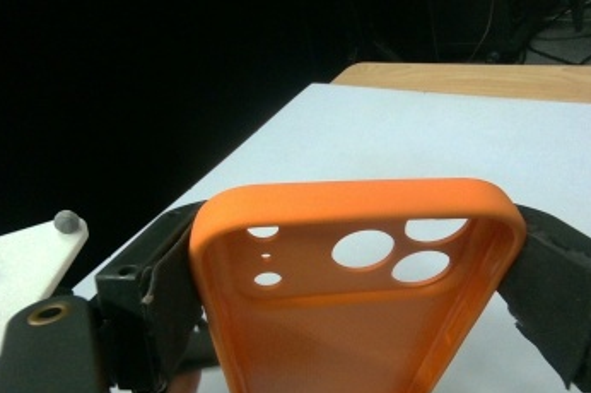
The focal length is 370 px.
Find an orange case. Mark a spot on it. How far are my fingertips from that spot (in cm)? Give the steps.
Where the fingertips would meet: pixel (342, 226), depth ≈ 11.2 cm
Orange case: pixel (337, 337), depth ≈ 10.7 cm
Ahead = object depth - fingertip depth = 10.7 - 11.2 = -0.5 cm
Right of the fingertips ≈ -0.2 cm
Down from the fingertips ≈ 3.2 cm
Distance = sqrt(ahead^2 + right^2 + down^2) = sqrt((-0.5)^2 + (-0.2)^2 + 3.2^2) = 3.2 cm
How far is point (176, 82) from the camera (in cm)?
99.6
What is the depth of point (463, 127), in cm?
37.0
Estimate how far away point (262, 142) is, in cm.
49.8
